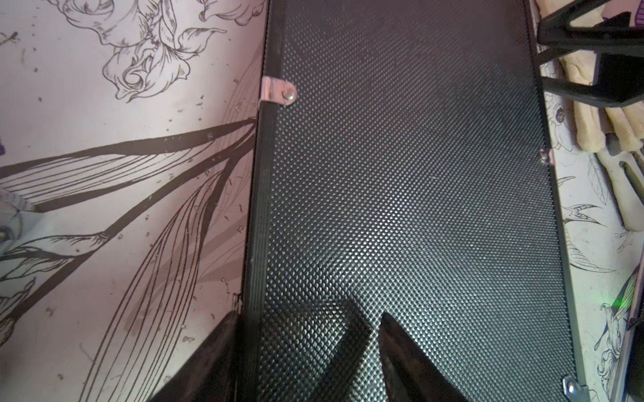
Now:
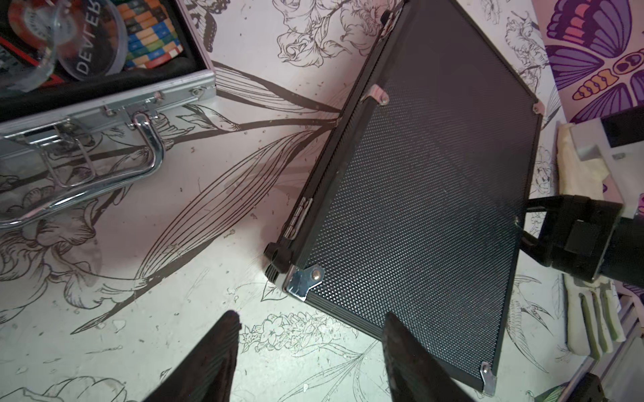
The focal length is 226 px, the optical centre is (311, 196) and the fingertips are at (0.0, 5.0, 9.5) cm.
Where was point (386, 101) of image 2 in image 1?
[292, 92]
